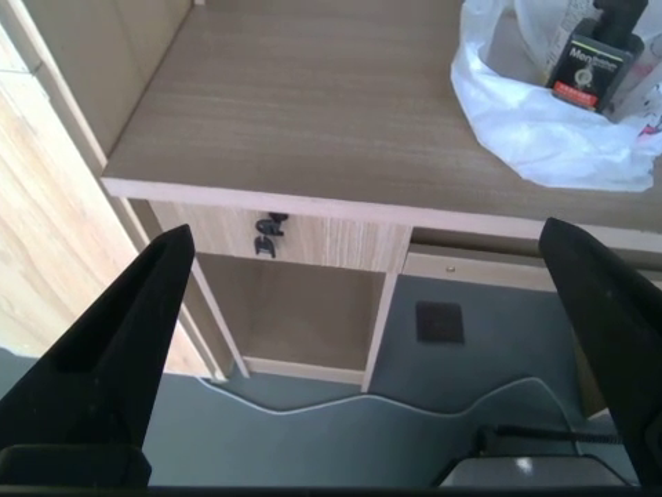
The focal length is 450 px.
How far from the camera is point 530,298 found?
3.962 feet

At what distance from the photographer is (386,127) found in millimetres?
501

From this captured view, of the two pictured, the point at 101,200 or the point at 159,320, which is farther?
the point at 101,200

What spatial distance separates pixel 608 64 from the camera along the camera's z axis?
0.439 m

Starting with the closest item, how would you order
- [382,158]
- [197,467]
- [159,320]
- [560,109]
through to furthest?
[159,320], [560,109], [382,158], [197,467]

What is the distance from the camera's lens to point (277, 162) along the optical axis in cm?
46.8

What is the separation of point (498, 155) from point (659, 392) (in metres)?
0.413

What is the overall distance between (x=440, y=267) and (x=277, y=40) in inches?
13.82

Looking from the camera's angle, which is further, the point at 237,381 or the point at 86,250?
the point at 237,381

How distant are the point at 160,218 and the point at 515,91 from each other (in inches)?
15.52

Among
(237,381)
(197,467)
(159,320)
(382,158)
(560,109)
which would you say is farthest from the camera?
(237,381)

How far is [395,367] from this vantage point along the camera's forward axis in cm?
107.7

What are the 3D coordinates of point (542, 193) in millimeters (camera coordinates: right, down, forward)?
(205, -52, 452)

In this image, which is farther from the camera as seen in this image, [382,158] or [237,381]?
[237,381]

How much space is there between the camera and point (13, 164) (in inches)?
18.35

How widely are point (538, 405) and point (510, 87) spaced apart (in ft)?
2.746

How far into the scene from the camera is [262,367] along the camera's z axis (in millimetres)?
1004

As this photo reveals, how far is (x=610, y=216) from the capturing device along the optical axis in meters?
0.440

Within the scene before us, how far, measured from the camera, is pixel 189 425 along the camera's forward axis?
39.28 inches

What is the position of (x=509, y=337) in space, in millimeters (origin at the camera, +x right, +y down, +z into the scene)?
(433, 218, 1125)

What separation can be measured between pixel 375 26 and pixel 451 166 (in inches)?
10.36

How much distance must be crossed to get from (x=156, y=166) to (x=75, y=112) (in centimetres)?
8.5

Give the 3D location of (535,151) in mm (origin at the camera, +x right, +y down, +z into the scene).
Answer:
(189, -89, 432)
